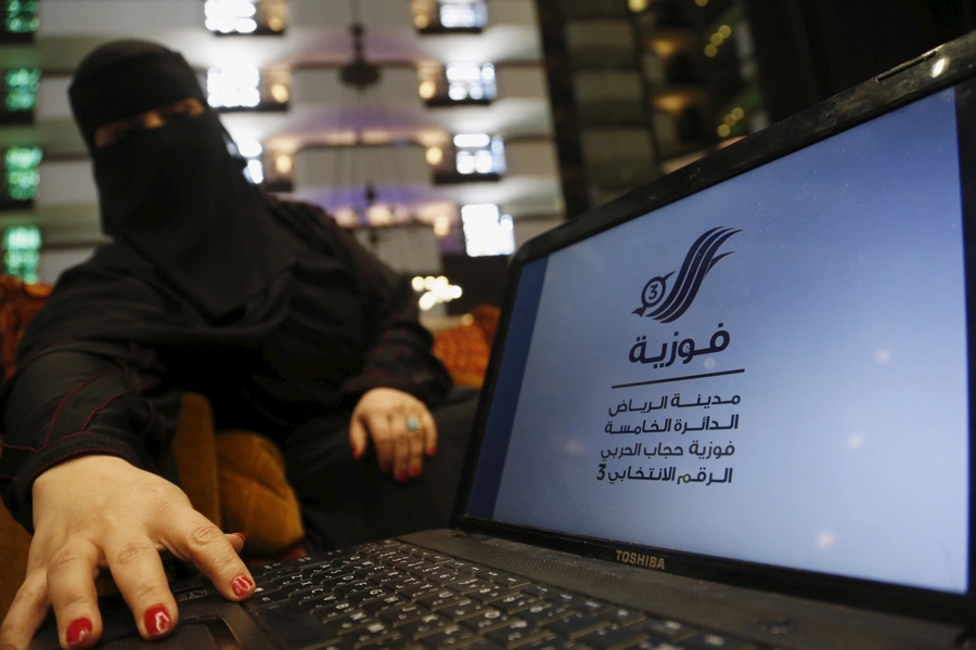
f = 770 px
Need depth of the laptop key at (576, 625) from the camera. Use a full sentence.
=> Seen from the camera, the laptop key at (576, 625) lies at a depth of 0.208 meters.
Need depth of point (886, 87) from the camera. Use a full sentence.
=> Seen from the camera, point (886, 87) lies at a depth of 0.229 meters.
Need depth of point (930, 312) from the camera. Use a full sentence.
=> Seen from the camera, point (930, 312) lies at a depth of 0.206 meters.
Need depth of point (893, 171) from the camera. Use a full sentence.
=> Seen from the camera, point (893, 171) lies at a depth of 0.226 meters.
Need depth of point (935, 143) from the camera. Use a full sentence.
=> Seen from the camera, point (935, 143) lies at a depth of 0.215 meters.
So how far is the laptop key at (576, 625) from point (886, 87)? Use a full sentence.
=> The laptop key at (576, 625) and point (886, 87) sit about 0.180 meters from each other.
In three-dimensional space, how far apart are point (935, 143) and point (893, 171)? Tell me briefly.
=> Straight-line distance, point (935, 143) to point (893, 171): 0.014 meters.
